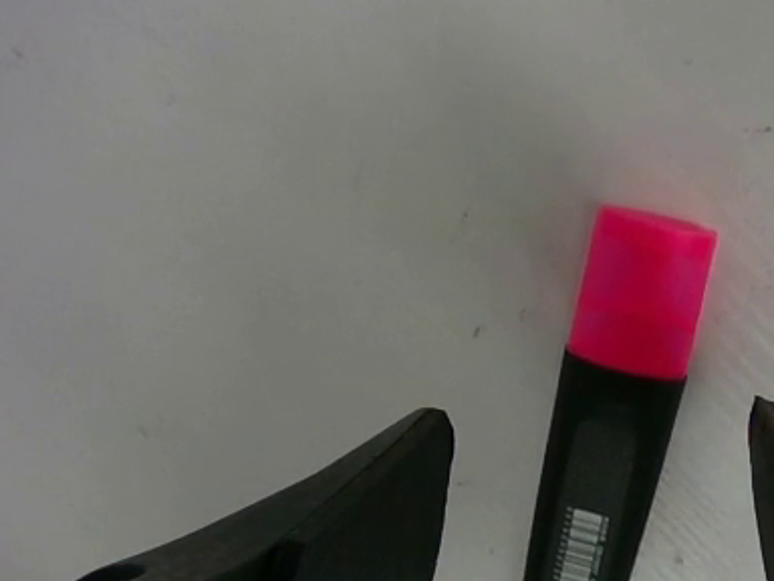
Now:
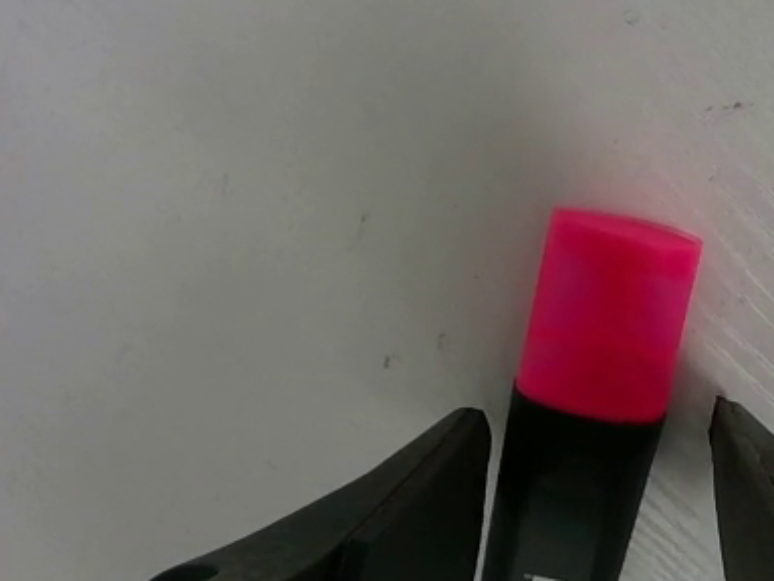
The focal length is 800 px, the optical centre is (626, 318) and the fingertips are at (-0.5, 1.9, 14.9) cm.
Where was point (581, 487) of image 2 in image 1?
[617, 431]
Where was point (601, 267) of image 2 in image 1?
[637, 251]
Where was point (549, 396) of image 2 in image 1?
[593, 354]
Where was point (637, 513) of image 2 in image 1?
[666, 457]
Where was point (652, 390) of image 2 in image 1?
[678, 351]
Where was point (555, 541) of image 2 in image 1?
[594, 478]
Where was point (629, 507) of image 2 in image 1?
[658, 450]
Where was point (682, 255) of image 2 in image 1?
[702, 242]
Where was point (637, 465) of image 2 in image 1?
[665, 412]
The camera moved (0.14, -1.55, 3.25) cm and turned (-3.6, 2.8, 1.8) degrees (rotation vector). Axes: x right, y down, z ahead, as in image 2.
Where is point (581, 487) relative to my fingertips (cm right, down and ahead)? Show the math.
In image 1: (617, 431)
Lens distortion: small
With the camera's turn undone = (617, 431) rotated by (3.6, -2.8, -1.8) degrees = (581, 381)
Shift in y = 381 − 487 = -106 px
Pixels from centre = 381 − 318 = 63 px
Depth = (focal length × move down − pixels from centre × move ahead) / shift = (800 × (-1.55) − 63 × 3.25) / (-106) = (-1240 − 204.75) / (-106) = -1444.75 / (-106) = 13.6 cm
Right of the camera = (x − centre x) × depth / focal length = (581 − 626) × 13.6 / 800 = -0.8 cm
Down from the camera = (y − centre y) × depth / focal length = (487 − 318) × 13.6 / 800 = 2.9 cm
From the fingertips = (right, down, depth) − fingertips = (-0.8, 2.9, 13.6) − (-0.5, 1.9, 14.9) = (-0.3, 1.0, -1.3) cm
Between the fingers? yes
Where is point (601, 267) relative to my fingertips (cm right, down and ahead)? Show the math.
In image 1: (637, 251)
Lens distortion: small
With the camera's turn undone = (637, 251) rotated by (3.6, -2.8, -1.8) degrees = (595, 200)
Shift in y = 200 − 267 = -67 px
Pixels from centre = 200 − 318 = -118 px
Depth = (focal length × move down − pixels from centre × move ahead) / shift = (800 × (-1.55) − (-118) × 3.25) / (-67) = (-1240 − (-383.5)) / (-67) = -856.5 / (-67) = 12.8 cm
Right of the camera = (x − centre x) × depth / focal length = (601 − 626) × 12.8 / 800 = -0.4 cm
Down from the camera = (y − centre y) × depth / focal length = (267 − 318) × 12.8 / 800 = -0.8 cm
From the fingertips = (right, down, depth) − fingertips = (-0.4, -0.8, 12.8) − (-0.5, 1.9, 14.9) = (0.1, -2.7, -2.1) cm
Between the fingers? no
